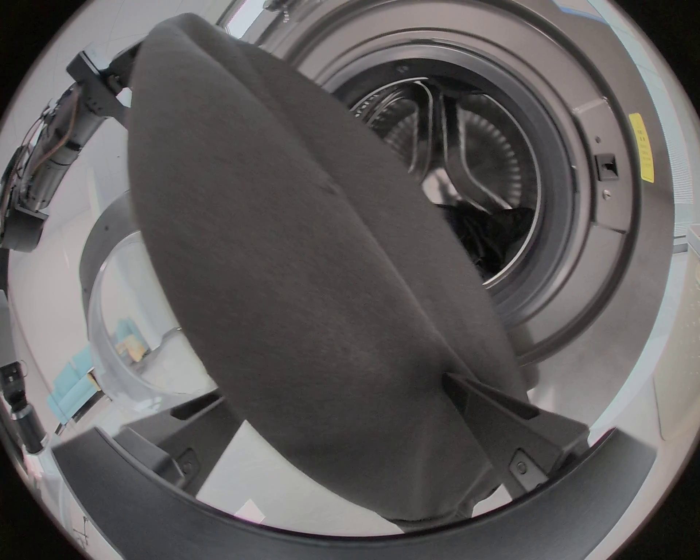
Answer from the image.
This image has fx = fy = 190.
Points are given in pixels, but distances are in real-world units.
Pixel (458, 148) and pixel (499, 212) sit about 6.1 in from each other.
Seen from the camera, pixel (464, 144) lies at a depth of 11.9 in.
Of the two, pixel (420, 164) and pixel (506, 210), the farther is pixel (420, 164).
From pixel (420, 164) to pixel (464, 144) it is 4.1 in.
From the lens, pixel (470, 201) is about 13.4 in away.
Pixel (458, 148) appears at a camera distance of 12.1 in.
